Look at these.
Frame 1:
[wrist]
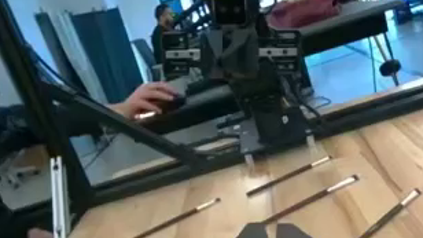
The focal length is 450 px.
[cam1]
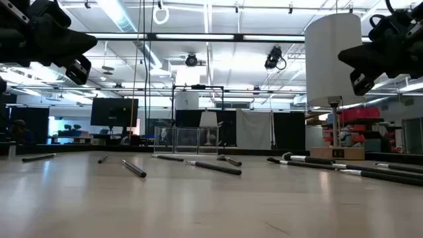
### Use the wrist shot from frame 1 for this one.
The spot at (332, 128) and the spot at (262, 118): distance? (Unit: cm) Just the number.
11.8

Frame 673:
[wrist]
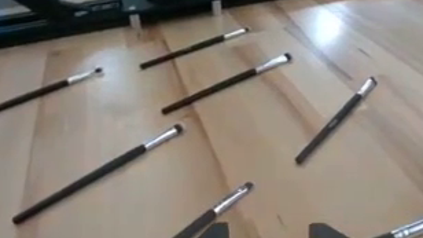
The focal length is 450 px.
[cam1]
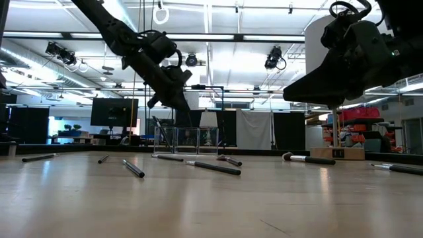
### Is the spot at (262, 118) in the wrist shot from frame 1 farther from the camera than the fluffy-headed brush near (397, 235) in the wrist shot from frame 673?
Yes

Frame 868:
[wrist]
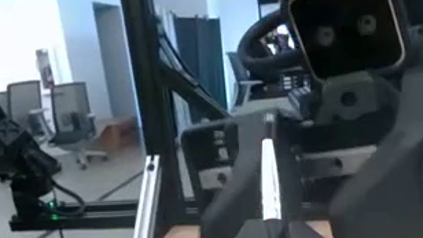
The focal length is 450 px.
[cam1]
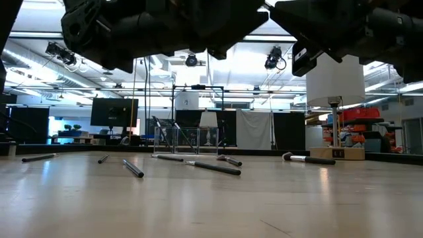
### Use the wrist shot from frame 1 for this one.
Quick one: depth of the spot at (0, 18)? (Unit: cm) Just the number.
71.8

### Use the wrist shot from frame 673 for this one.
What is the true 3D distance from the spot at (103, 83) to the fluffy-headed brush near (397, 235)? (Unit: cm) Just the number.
31.4

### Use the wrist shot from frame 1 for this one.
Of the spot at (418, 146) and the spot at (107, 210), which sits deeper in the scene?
spot at (107, 210)

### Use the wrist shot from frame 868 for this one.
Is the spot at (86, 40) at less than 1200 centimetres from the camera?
Yes

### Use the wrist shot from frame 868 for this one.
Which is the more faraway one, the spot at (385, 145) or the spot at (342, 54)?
spot at (342, 54)

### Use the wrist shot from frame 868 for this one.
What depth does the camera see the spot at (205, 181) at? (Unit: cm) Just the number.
24.1

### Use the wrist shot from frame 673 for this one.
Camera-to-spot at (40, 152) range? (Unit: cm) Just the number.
35.7

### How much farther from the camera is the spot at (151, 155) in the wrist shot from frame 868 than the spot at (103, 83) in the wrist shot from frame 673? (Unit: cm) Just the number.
16.9

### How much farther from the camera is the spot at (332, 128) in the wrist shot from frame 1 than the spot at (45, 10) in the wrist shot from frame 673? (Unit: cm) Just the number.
17.2

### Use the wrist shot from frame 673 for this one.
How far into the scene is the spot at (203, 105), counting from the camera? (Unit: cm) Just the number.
39.2

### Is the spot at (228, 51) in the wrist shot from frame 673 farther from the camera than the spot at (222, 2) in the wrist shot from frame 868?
No

